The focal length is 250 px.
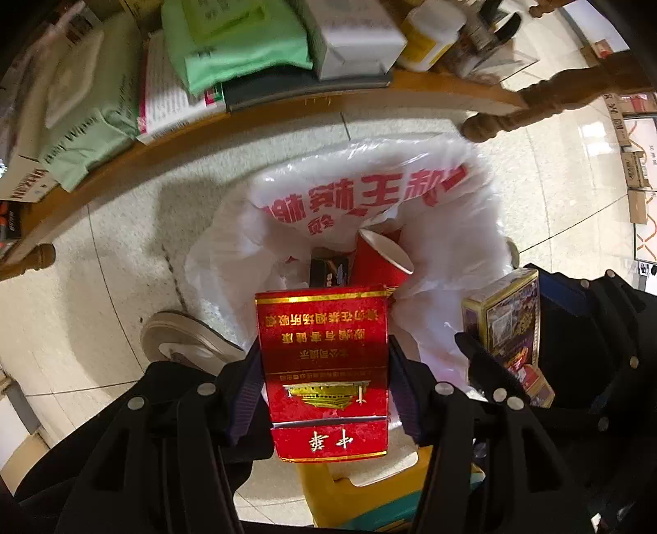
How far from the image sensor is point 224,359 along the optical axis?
13.03 inches

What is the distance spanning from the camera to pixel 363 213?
0.704 ft

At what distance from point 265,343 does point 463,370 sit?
0.649ft

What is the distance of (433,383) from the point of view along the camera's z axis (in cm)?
7.9

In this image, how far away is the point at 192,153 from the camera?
12.66 inches

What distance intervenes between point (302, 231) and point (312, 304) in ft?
0.418

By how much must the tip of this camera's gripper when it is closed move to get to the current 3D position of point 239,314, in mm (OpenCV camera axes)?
(-54, -11, 21)

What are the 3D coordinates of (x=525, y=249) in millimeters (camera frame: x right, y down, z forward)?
(464, -64, 447)

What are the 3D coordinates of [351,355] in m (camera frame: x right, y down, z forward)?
(0.011, 0.033, 0.101)

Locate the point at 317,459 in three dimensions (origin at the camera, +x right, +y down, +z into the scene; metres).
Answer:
(-0.004, 0.088, 0.100)

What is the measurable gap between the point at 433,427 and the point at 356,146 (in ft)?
0.498

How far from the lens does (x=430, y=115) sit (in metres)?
0.363

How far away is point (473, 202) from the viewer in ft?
0.572

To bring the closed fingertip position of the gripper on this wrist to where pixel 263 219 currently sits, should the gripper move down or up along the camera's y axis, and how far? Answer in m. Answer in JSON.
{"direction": "up", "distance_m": 0.075}

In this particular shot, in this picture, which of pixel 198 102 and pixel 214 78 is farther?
pixel 198 102

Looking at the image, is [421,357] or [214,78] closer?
[214,78]

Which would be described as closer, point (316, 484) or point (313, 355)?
point (313, 355)

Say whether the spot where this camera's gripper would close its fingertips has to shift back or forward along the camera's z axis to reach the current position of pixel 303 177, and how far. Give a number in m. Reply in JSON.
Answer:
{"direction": "forward", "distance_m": 0.020}

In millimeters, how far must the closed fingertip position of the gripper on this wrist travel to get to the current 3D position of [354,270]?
204

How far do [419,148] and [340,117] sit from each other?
25.9cm

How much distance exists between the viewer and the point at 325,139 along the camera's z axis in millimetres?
350

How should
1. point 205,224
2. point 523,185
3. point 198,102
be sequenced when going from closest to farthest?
point 198,102 → point 205,224 → point 523,185

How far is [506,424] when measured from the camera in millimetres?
52

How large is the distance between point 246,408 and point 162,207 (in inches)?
14.76

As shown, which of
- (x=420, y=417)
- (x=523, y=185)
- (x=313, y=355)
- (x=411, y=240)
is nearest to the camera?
(x=420, y=417)

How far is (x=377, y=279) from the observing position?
0.969 feet

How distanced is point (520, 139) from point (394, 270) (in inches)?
20.26
